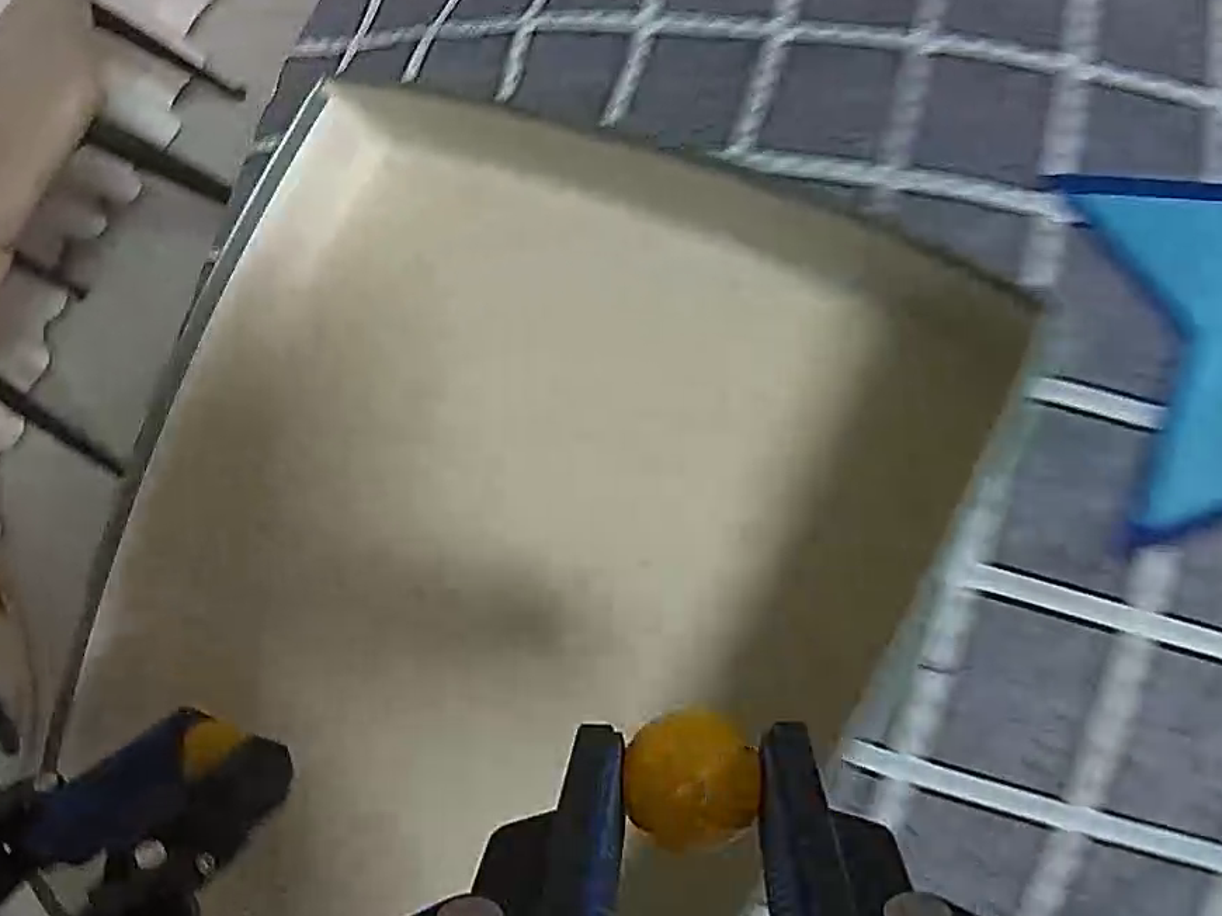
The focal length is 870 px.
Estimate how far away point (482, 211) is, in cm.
22.7
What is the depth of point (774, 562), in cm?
18.8
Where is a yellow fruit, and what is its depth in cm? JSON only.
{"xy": [687, 771], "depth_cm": 11.6}
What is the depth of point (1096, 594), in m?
0.167
